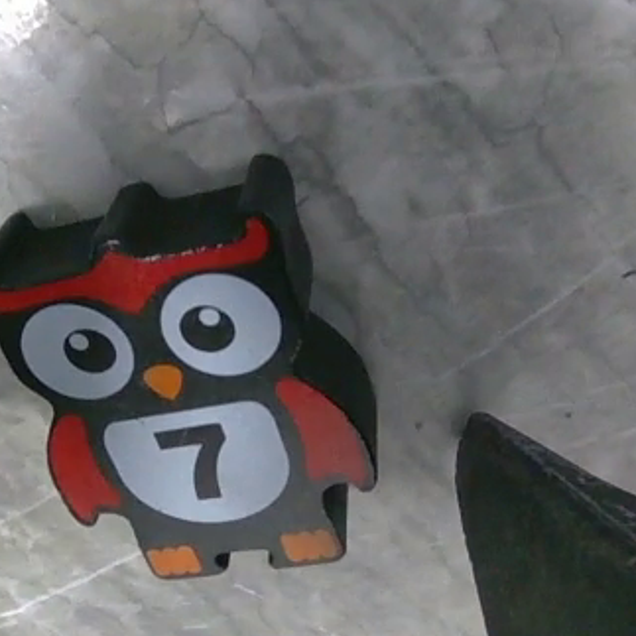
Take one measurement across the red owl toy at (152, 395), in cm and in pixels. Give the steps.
Actual span ≈ 4.9 cm
Edge pixels: (49, 436), (330, 326)
Span in pixels = √((330 − 49)² + (436 − 326)²) = 302 px
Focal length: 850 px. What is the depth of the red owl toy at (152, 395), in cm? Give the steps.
Distance from the camera = focal length × actual span / span in pixels = 850 × 4.9 / 302 = 13.8 cm
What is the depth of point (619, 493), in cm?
10.1
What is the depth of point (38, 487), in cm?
17.4
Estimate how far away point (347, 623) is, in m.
0.186
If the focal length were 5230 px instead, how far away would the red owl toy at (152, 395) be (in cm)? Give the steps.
Distance from the camera = focal length × actual span / span in pixels = 5230 × 4.9 / 302 = 84.9 cm
